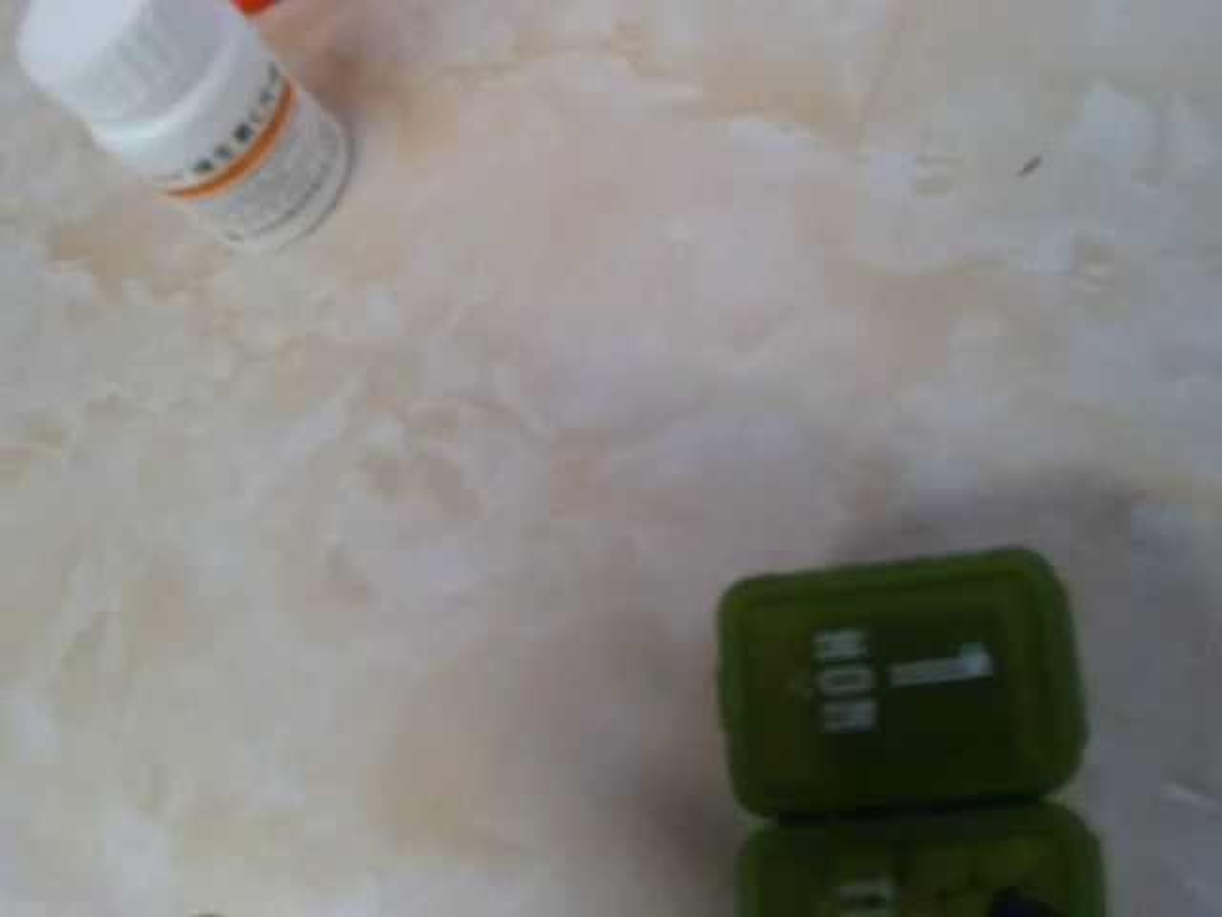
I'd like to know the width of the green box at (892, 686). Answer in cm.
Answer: Approx. 3 cm
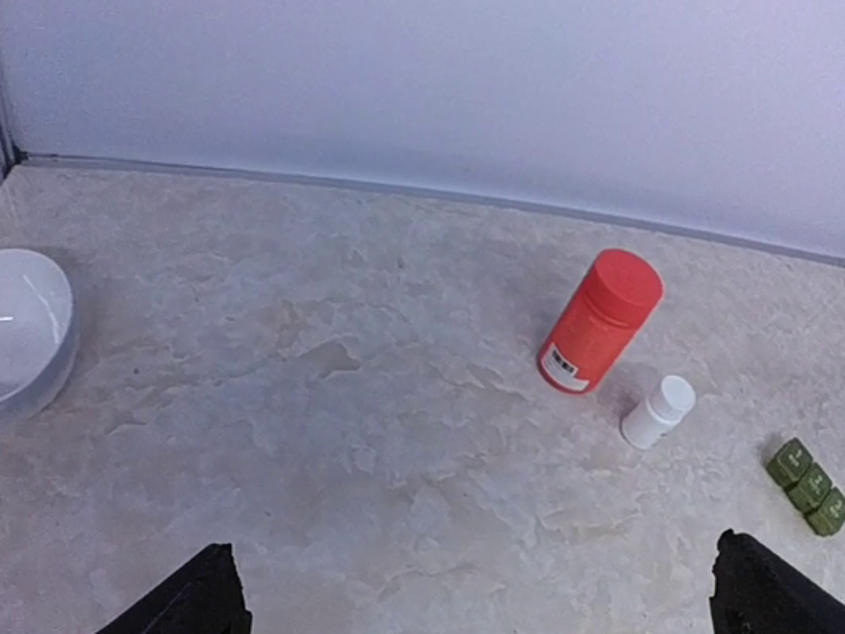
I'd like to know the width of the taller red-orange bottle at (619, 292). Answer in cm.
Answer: Approx. 5 cm
